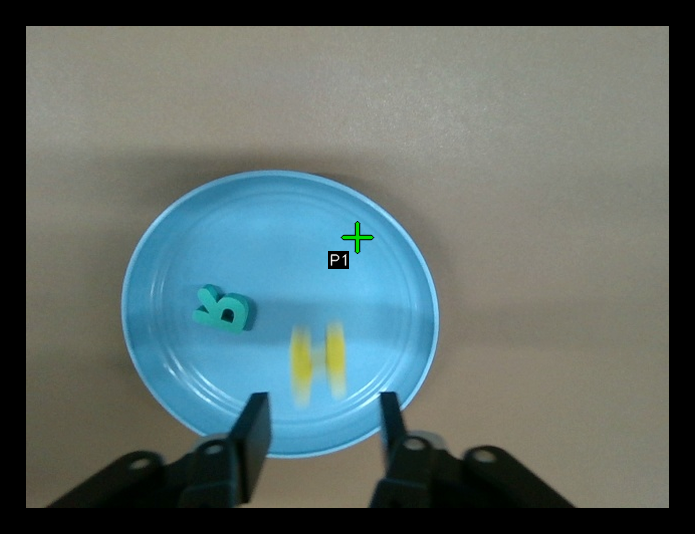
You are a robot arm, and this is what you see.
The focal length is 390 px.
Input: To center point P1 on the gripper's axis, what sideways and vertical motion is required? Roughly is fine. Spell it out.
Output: Two centimetres to the right, then seven centimetres up.
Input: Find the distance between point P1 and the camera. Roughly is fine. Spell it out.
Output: Twenty-four centimetres.
